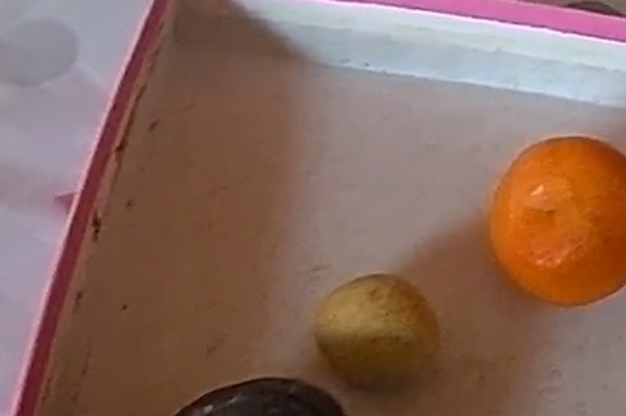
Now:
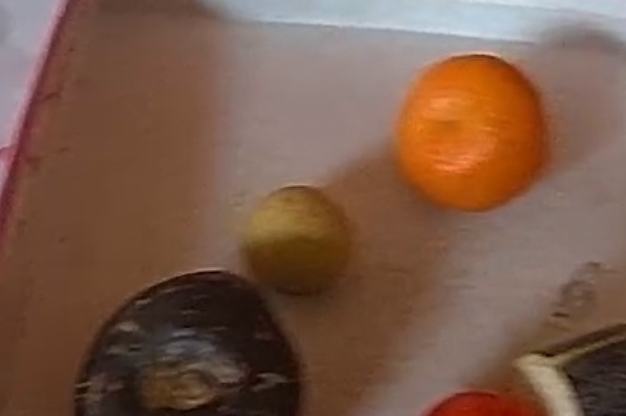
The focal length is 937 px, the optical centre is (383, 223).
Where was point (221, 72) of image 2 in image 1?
[302, 126]
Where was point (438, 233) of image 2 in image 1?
[526, 328]
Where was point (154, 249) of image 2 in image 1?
[222, 326]
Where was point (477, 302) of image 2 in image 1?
[563, 408]
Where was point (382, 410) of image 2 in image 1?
out of view
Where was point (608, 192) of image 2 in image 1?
out of view
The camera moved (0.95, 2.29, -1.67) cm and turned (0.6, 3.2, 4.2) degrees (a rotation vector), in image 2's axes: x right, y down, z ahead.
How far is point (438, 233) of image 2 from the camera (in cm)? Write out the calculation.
Same point in image 1: (526, 328)
Lens distortion: small
With the camera's turn undone = (526, 328) rotated by (-0.6, -3.2, -4.2) degrees = (481, 328)
Disparity in y = 328 - 233 = 95 px
Pixels from centre = 328 - 223 = 105 px
Depth = (focal length × move down - pixels from centre × move ahead) / disparity = (937 × 2.29 - 105 × (-1.67)) / 95 = (2145.73 - (-175.35)) / 95 = 2321.08 / 95 = 24.4 cm
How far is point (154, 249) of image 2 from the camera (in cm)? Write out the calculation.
Same point in image 1: (222, 326)
Lens distortion: small
With the camera's turn undone = (222, 326) rotated by (-0.6, -3.2, -4.2) degrees = (176, 351)
Disparity in y = 351 - 249 = 102 px
Pixels from centre = 351 - 223 = 128 px
Depth = (focal length × move down - pixels from centre × move ahead) / disparity = (937 × 2.29 - 128 × (-1.67)) / 102 = (2145.73 - (-213.76)) / 102 = 2359.49 / 102 = 23.1 cm
